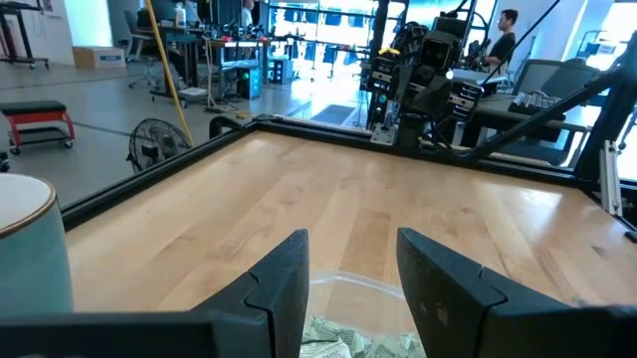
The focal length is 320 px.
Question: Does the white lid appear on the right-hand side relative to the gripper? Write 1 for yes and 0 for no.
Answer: 0

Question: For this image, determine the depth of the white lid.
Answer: 20.7 centimetres

